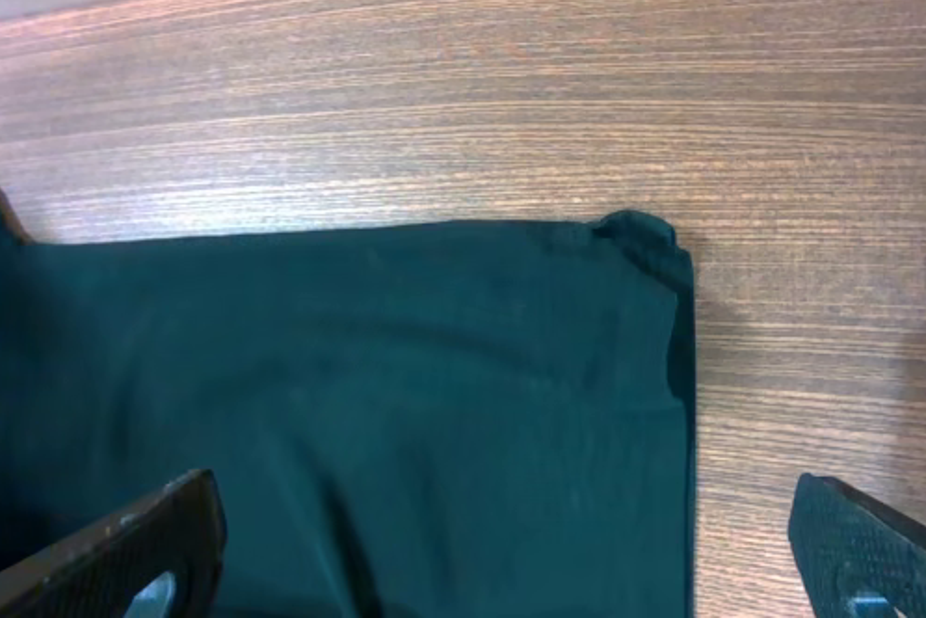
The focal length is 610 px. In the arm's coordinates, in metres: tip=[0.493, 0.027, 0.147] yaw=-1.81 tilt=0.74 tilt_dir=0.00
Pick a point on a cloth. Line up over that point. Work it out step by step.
Cloth: pixel (421, 382)
Where the gripper would land: (604, 476)
Gap right in the picture ≈ -0.081 m
Gap up in the picture ≈ 0.039 m
Picture right, in the arm's axes = (cos(yaw), sin(yaw)) = (cos(-1.81), sin(-1.81)) = (-0.237, -0.972)
Picture up, in the arm's axes = (-sin(yaw), cos(yaw)) = (0.972, -0.237)
Move = gap right * picture right + gap up * picture up = -0.081 * (-0.237, -0.972) + 0.039 * (0.972, -0.237) = (0.057, 0.069) m
Target = tip + move = (0.493, 0.027) + (0.057, 0.069) = (0.550, 0.096) m
Length of the move = sqrt(0.057^2 + 0.069^2) = 0.089 m
Already lined up (within 0.02 m)? 0.089 >= 0.02, so no
